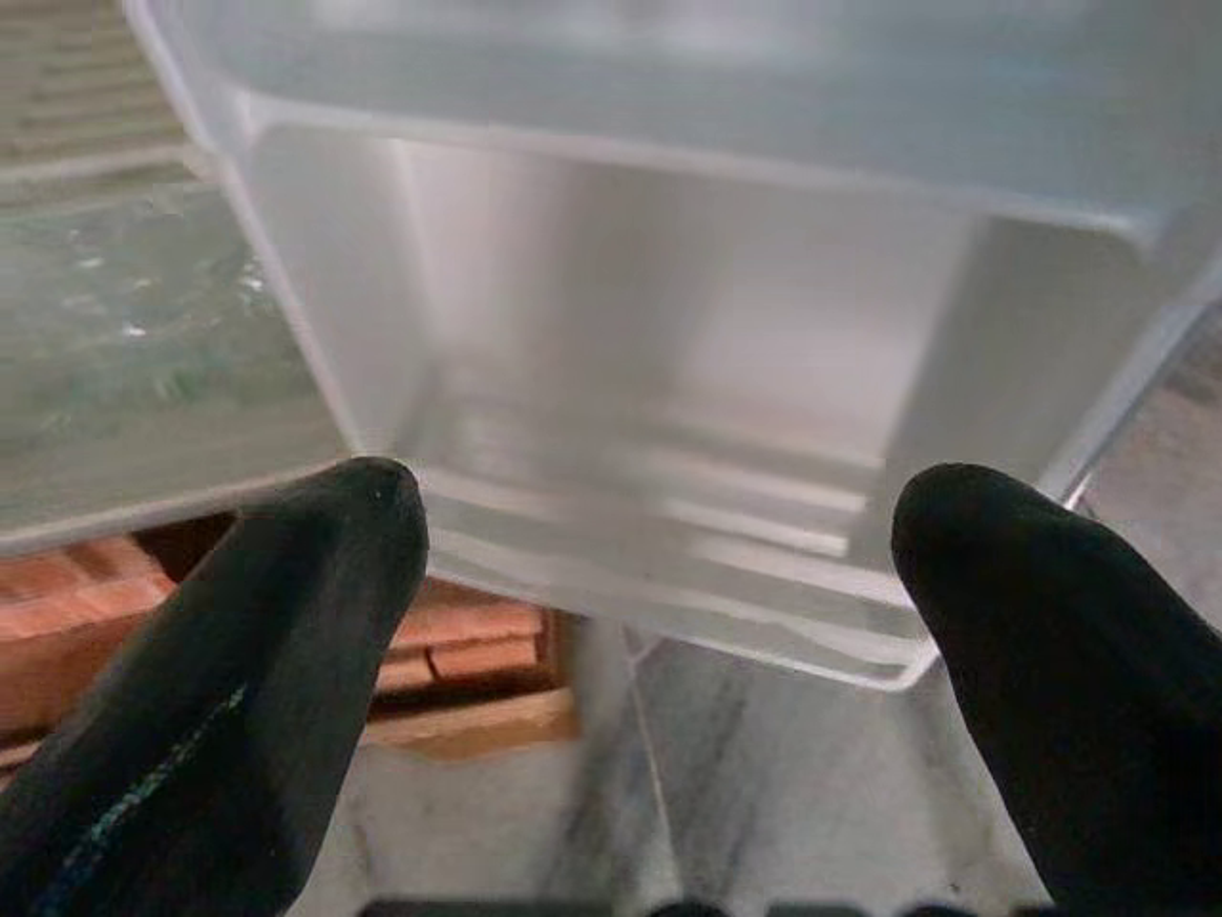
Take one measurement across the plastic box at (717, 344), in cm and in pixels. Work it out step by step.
True span ≈ 37.3 cm
Endpoints: (300, 344), (1175, 344)
Span in pixels = 1175 - 300 = 875 px
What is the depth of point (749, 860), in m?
0.718
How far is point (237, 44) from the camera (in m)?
0.292
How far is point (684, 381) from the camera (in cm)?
46.4
